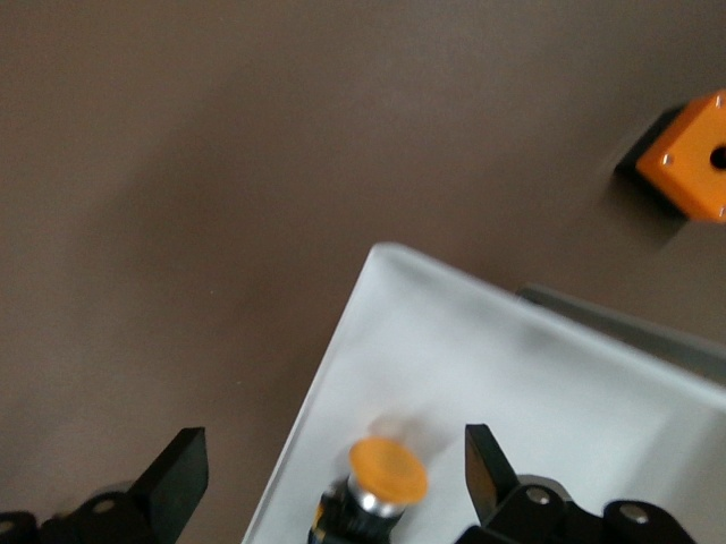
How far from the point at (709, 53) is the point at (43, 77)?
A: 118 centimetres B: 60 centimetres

B

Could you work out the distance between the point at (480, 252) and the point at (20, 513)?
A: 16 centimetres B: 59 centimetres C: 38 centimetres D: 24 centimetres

C

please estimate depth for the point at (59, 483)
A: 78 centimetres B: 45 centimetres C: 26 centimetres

B

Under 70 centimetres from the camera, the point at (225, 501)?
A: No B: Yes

B

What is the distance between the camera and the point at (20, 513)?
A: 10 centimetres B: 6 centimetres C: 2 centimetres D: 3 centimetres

A

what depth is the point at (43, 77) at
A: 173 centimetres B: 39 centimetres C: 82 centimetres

B

